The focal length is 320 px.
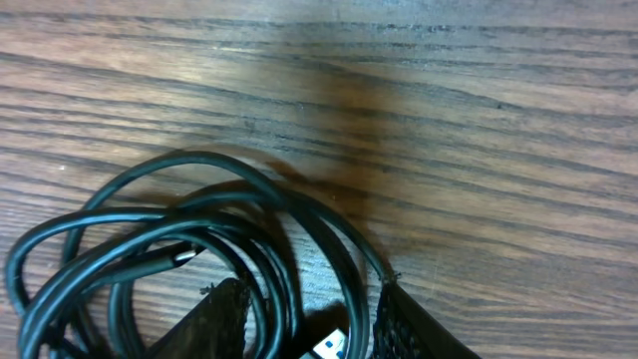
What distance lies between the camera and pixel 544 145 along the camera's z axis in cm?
9.5

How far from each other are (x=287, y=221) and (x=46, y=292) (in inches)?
3.12

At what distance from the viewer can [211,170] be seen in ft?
0.347

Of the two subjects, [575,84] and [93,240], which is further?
[93,240]

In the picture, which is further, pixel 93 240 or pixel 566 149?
pixel 93 240

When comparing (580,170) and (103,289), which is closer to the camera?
(580,170)

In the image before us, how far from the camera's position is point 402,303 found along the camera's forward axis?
0.250ft

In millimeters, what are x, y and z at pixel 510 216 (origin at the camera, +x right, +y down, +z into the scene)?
(62, 12, 102)

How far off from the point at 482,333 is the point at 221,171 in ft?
0.353

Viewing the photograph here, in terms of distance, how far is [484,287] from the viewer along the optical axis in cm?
11.0

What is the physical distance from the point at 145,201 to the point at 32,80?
0.051m

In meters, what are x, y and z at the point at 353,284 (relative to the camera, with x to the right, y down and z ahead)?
(0.012, 0.035, 0.105)

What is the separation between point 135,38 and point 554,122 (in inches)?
4.97

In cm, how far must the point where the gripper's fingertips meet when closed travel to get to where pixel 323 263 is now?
1.8

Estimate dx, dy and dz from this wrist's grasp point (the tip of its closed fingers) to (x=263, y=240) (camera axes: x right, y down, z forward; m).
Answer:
(-0.017, -0.014, 0.011)

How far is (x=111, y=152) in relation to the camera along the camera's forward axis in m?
0.107

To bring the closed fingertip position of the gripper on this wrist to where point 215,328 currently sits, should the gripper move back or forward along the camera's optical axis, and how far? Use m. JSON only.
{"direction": "back", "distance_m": 0.030}

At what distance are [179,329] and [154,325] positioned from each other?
0.256 ft

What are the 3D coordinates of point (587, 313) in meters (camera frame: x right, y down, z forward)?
(0.092, 0.046, 0.109)

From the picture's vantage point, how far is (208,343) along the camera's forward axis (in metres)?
0.060

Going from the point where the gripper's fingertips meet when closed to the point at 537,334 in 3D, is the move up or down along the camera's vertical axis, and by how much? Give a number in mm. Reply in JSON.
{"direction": "down", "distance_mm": 20}

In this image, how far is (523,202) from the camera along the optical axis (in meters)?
0.100

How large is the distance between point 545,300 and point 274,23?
0.126 meters

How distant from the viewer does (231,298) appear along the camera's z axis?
0.077 meters

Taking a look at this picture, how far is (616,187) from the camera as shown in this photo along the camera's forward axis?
97mm
